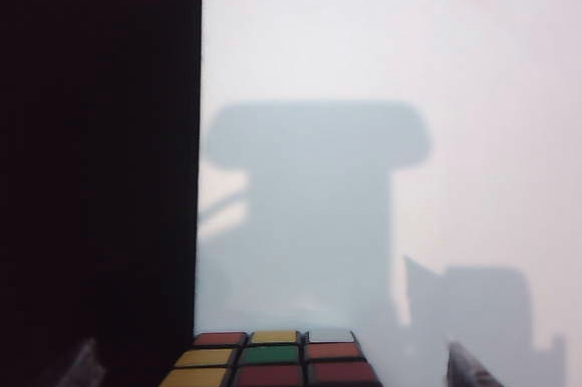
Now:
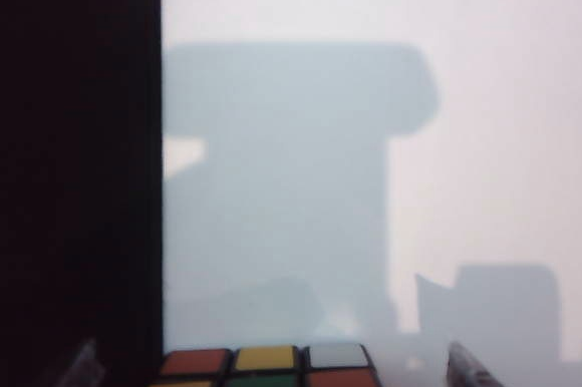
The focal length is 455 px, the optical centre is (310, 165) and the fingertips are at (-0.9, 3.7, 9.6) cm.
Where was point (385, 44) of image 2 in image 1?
[383, 101]
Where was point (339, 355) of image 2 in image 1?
[333, 336]
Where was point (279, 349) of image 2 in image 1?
[285, 332]
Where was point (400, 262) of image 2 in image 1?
[399, 264]
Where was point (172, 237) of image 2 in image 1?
[205, 243]
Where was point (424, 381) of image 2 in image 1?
[413, 365]
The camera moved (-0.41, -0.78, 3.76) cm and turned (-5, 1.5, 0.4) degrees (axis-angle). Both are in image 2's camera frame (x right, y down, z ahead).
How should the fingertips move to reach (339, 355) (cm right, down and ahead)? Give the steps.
Same point in image 1: (333, 336)
Lens distortion: small
With the camera's turn undone = (333, 336) rotated by (5, -1.5, -0.4) degrees = (322, 292)
Disparity in y = 292 - 355 = -63 px
Pixels from centre = 292 - 165 = 127 px
Depth = (focal length * move down - pixels from centre * move ahead) / disparity = (455 * (-0.78) - 127 * 3.76) / (-63) = (-354.9 - 477.52) / (-63) = -832.42 / (-63) = 13.2 cm
Right of the camera = (x - centre x) * depth / focal length = (339 - 310) * 13.2 / 455 = 0.8 cm
Down from the camera = (y - centre y) * depth / focal length = (355 - 165) * 13.2 / 455 = 5.5 cm
Offset = (right, down, depth) - fingertips = (0.8, 5.5, 13.2) - (-0.9, 3.7, 9.6) = (1.7, 1.8, 3.6) cm
Between the fingers? no
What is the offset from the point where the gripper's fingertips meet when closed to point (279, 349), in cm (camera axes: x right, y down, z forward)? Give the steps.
Same point in image 1: (285, 332)
Lens distortion: small
With the camera's turn undone = (285, 332) rotated by (5, -1.5, -0.4) degrees = (275, 289)
Disparity in y = 289 - 349 = -60 px
Pixels from centre = 289 - 165 = 124 px
Depth = (focal length * move down - pixels from centre * move ahead) / disparity = (455 * (-0.78) - 124 * 3.76) / (-60) = (-354.9 - 466.24) / (-60) = -821.14 / (-60) = 13.7 cm
Right of the camera = (x - centre x) * depth / focal length = (279 - 310) * 13.7 / 455 = -0.9 cm
Down from the camera = (y - centre y) * depth / focal length = (349 - 165) * 13.7 / 455 = 5.5 cm
Offset = (right, down, depth) - fingertips = (-0.9, 5.5, 13.7) - (-0.9, 3.7, 9.6) = (0.0, 1.8, 4.1) cm
Between the fingers? no
